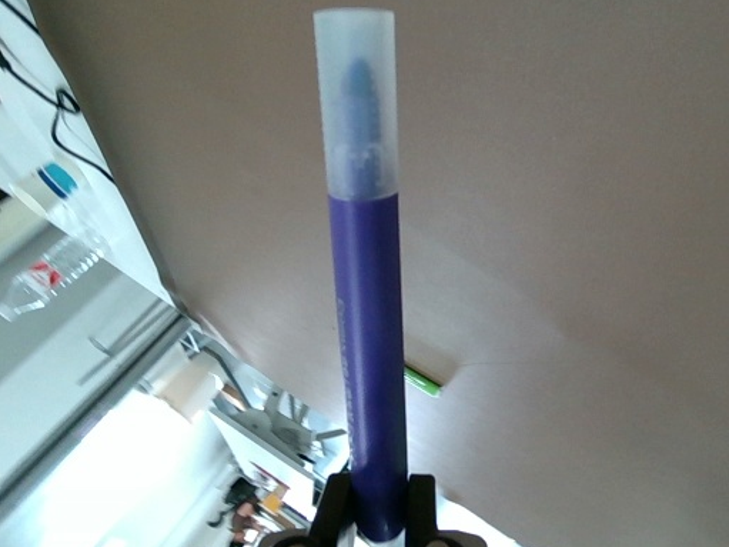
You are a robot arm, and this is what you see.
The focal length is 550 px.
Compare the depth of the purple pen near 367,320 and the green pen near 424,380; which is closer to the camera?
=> purple pen
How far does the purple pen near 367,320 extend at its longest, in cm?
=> 12.8
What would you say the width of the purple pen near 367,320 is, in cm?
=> 1.5
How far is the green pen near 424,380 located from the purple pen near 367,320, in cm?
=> 59.4
